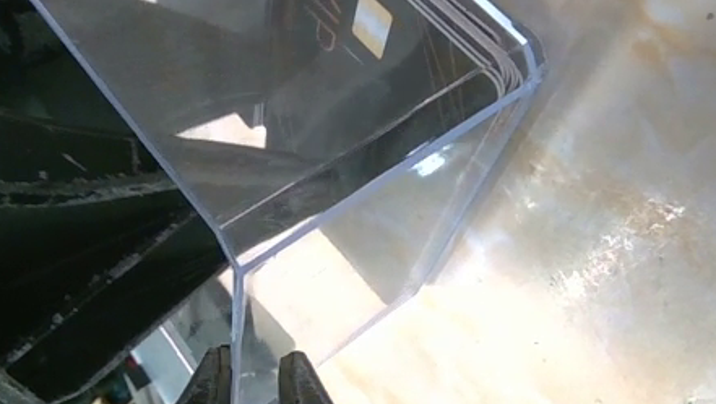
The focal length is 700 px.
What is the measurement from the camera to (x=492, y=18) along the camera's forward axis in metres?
0.122

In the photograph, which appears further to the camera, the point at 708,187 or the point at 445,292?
the point at 445,292

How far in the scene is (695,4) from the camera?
3.77 inches

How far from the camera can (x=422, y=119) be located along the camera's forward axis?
13.4 centimetres

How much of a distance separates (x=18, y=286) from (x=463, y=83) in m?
0.091

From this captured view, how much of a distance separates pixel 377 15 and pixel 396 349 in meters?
0.124

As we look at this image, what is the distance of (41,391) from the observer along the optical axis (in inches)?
5.24

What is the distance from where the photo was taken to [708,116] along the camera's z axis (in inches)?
3.99

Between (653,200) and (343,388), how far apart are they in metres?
0.199

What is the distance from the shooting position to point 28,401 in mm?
132

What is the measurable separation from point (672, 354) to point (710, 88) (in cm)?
5.2

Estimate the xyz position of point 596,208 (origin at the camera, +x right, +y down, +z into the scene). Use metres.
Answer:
(0.041, 0.001, 0.126)

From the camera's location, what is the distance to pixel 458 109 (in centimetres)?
13.0

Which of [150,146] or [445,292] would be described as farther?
[445,292]

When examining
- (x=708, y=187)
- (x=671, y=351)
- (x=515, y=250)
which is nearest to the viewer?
(x=708, y=187)

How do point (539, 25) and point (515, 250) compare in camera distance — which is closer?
point (539, 25)

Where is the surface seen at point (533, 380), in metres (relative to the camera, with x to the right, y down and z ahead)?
(0.041, 0.043, 0.169)

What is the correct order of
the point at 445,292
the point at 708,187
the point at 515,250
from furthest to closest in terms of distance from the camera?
1. the point at 445,292
2. the point at 515,250
3. the point at 708,187

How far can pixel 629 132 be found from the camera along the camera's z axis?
113 mm

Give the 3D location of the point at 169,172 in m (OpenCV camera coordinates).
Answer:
(-0.034, -0.005, 0.126)

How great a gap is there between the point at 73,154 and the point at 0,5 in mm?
42

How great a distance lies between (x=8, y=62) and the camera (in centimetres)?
14.0

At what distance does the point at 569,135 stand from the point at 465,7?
2.8 centimetres
